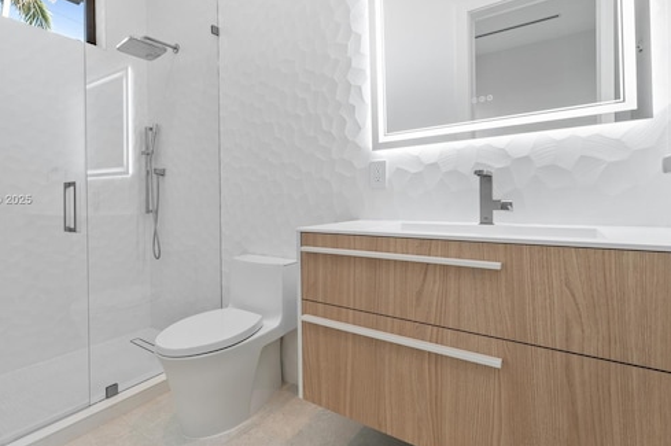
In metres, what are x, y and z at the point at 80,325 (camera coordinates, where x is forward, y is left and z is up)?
(1.96, 1.36, -0.55)

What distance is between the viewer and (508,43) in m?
1.44

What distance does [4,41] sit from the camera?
176 centimetres

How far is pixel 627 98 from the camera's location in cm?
127

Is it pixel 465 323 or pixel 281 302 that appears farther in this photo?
pixel 281 302

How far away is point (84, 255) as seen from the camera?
1.96 meters

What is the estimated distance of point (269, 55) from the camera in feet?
6.45

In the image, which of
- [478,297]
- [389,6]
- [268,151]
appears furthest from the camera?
[268,151]

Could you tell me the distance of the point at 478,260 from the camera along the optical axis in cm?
107

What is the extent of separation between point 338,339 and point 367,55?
3.92ft

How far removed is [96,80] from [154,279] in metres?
1.16

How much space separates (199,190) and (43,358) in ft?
3.98

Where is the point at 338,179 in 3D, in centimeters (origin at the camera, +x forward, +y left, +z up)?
(180, -1, 21)

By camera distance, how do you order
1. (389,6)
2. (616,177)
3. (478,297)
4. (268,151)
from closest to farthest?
(478,297) → (616,177) → (389,6) → (268,151)

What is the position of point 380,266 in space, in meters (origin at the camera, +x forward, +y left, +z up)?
(1.23, -0.13, -0.13)

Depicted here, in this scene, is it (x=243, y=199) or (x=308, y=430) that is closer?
(x=308, y=430)

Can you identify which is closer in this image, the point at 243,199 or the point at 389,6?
the point at 389,6

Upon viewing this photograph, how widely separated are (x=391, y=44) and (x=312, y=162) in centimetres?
63

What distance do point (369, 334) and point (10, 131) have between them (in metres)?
2.03

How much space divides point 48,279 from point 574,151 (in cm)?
246

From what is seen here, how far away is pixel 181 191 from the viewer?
2.22 meters

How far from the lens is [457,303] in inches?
43.6

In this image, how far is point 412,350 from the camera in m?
1.18
